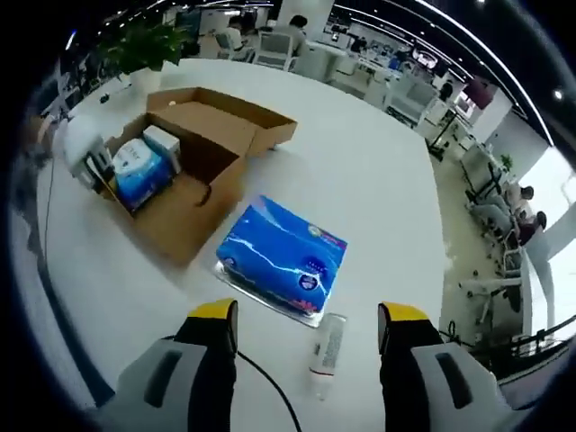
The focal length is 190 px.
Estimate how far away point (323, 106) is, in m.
0.57
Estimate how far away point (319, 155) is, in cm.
40.8
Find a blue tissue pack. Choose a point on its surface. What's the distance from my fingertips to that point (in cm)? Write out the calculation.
Where the fingertips would meet: pixel (316, 297), depth ≈ 12.8 cm
Blue tissue pack: pixel (283, 257), depth ≈ 19.7 cm
Forward = object depth - fingertip depth = 19.7 - 12.8 = 6.9 cm
Right of the fingertips ≈ -2.9 cm
Down from the fingertips ≈ -1.5 cm
Total distance = sqrt(forward^2 + right^2 + down^2) = sqrt(6.9^2 + (-2.9)^2 + (-1.5)^2) = 7.6 cm
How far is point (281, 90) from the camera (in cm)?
58.0
